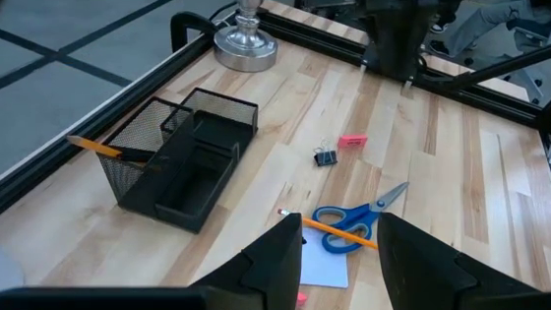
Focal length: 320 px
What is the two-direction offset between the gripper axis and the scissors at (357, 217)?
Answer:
right by 0.050 meters, down by 0.151 meters
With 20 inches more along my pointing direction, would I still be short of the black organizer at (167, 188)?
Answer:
no
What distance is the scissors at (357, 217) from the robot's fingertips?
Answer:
0.334 meters
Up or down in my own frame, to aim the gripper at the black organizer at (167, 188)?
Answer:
down
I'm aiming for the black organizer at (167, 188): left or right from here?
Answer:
left
